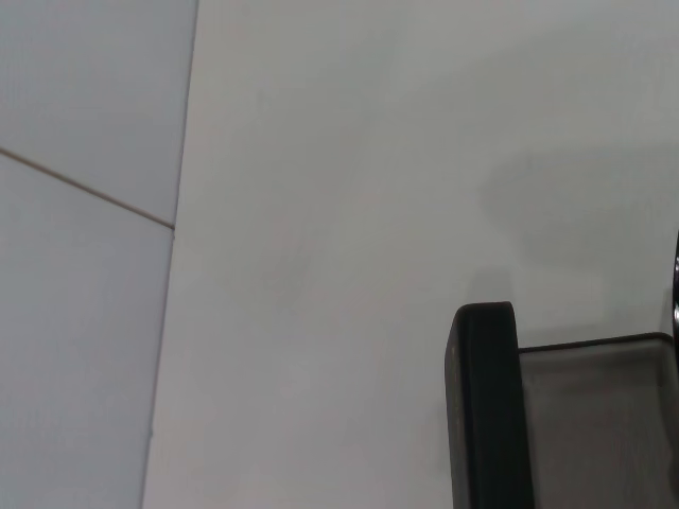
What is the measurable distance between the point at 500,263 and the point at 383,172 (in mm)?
95

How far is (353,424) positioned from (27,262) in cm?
19.6

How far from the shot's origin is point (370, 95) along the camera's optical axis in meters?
0.391

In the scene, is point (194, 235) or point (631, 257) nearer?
point (631, 257)

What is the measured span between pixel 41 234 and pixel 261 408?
157mm

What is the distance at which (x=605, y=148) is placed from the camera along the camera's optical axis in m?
0.287

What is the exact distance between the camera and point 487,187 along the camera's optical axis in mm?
317

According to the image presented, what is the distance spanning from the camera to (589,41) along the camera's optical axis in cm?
31.0

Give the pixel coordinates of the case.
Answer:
[483,407]

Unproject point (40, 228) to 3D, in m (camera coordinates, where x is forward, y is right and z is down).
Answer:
(0.365, -0.163, -0.016)

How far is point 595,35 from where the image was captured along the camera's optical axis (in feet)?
1.013

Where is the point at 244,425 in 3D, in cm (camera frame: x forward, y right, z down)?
(36.2, -4.9, 9.4)

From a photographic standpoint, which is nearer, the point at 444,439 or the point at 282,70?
the point at 444,439

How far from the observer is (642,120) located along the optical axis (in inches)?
11.06

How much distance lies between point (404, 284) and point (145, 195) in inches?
7.86

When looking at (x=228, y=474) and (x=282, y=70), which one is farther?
(x=282, y=70)

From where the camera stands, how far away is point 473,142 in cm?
33.1

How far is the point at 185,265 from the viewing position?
0.443 meters
